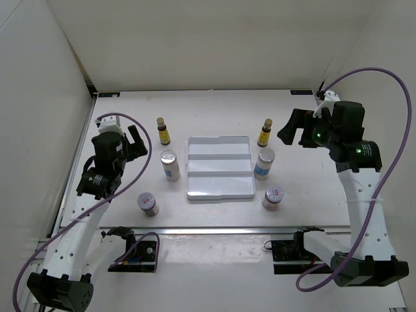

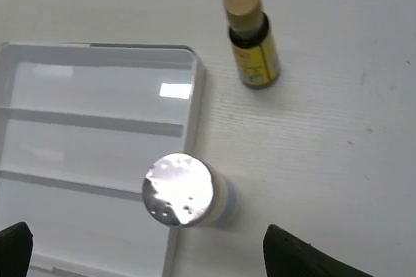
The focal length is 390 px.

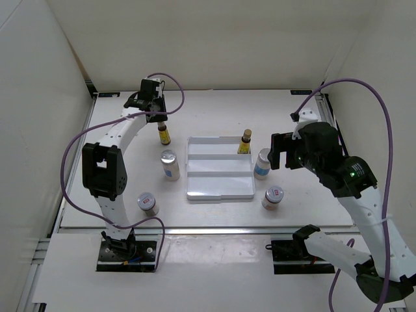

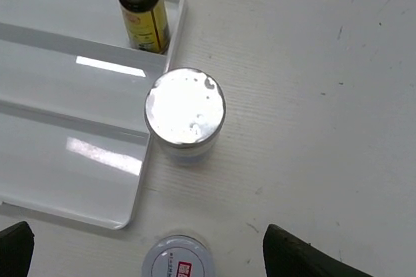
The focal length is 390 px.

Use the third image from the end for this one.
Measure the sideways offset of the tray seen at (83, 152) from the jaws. Centering the tool tip on the tray seen at (83, 152) calls for a sideways translation of 0.096 metres left.
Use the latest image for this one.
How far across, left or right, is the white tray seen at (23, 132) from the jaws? With respect to the gripper tips, the lateral displacement of the white tray seen at (23, 132) is 0.152 metres left.
